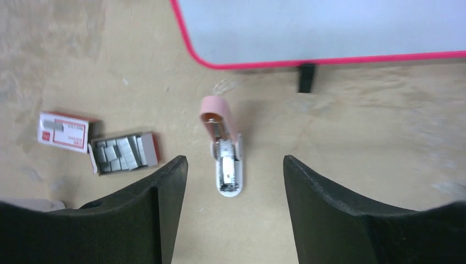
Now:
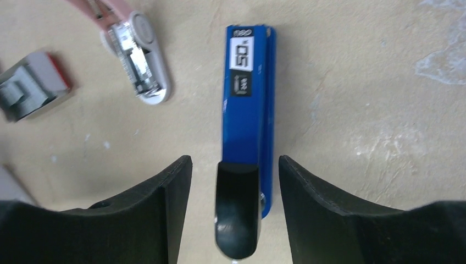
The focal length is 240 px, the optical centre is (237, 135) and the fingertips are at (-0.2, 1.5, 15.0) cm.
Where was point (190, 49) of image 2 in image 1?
[267, 165]
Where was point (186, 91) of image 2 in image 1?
[254, 192]
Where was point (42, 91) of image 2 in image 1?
[135, 158]
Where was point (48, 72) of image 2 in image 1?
[147, 146]
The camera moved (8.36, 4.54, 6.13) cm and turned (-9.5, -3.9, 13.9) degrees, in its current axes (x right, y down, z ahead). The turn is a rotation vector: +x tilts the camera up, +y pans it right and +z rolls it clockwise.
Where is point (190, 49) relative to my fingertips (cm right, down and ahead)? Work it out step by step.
Match in image 1: (267, 165)
Lens distortion: small
Without the rotation = (267, 165) rotated by (9.5, 3.9, -13.9) degrees = (285, 115)
Disparity in x = 285 - 190 = 95 px
Pixels from centre = 285 - 237 = 48 px
Depth = (focal length * move right - pixels from centre * move ahead) / disparity = (240 * 8.36 - 48 * 6.13) / 95 = (2006.4 - 294.24) / 95 = 1712.16 / 95 = 18.0 cm
Right of the camera = (x - centre x) * depth / focal length = (190 - 237) * 18.0 / 240 = -3.5 cm
Down from the camera = (y - centre y) * depth / focal length = (49 - 135) * 18.0 / 240 = -6.5 cm
From the fingertips = (right, down, depth) - fingertips = (-3.5, -6.5, 18.0) - (-0.2, 1.5, 15.0) = (-3.3, -8.0, 3.0) cm
Would the fingertips close on that exact spot? no
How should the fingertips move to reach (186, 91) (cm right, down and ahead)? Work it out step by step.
Match in image 1: (254, 192)
Lens distortion: small
Without the rotation = (254, 192) rotated by (9.5, 3.9, -13.9) degrees = (278, 144)
Disparity in x = 278 - 186 = 92 px
Pixels from centre = 278 - 237 = 41 px
Depth = (focal length * move right - pixels from centre * move ahead) / disparity = (240 * 8.36 - 41 * 6.13) / 92 = (2006.4 - 251.33) / 92 = 1755.07 / 92 = 19.1 cm
Right of the camera = (x - centre x) * depth / focal length = (186 - 237) * 19.1 / 240 = -4.1 cm
Down from the camera = (y - centre y) * depth / focal length = (91 - 135) * 19.1 / 240 = -3.5 cm
From the fingertips = (right, down, depth) - fingertips = (-4.1, -3.5, 19.1) - (-0.2, 1.5, 15.0) = (-3.9, -5.0, 4.1) cm
Would the fingertips close on that exact spot? no
